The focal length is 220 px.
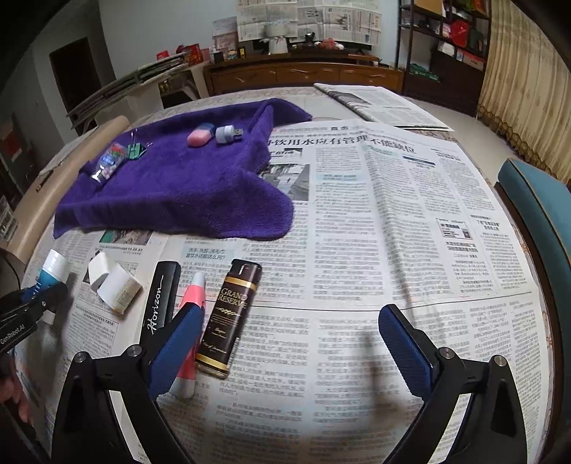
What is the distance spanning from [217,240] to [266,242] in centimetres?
4.2

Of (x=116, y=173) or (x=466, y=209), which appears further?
(x=116, y=173)

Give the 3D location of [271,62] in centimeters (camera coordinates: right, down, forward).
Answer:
(-15.9, -161.7, 146.1)

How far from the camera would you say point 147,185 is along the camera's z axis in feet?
0.749

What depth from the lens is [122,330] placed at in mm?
129

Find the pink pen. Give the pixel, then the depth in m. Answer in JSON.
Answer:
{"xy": [195, 289], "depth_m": 0.138}

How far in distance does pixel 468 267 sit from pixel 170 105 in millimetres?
2518

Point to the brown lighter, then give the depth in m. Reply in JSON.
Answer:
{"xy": [228, 318], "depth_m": 0.127}

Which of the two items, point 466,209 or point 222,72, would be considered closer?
point 466,209

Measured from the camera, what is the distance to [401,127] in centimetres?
28.1

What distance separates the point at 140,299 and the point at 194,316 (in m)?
0.086

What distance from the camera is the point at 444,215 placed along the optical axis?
0.574ft

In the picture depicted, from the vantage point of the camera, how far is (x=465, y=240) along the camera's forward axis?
156 mm

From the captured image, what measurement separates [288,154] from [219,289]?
0.560 feet

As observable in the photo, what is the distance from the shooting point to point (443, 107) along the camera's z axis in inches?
61.57

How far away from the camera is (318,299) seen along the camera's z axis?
0.141m

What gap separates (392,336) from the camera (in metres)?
0.091

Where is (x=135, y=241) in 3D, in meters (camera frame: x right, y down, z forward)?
(-0.153, -0.003, 0.181)

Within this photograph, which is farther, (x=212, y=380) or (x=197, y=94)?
(x=197, y=94)
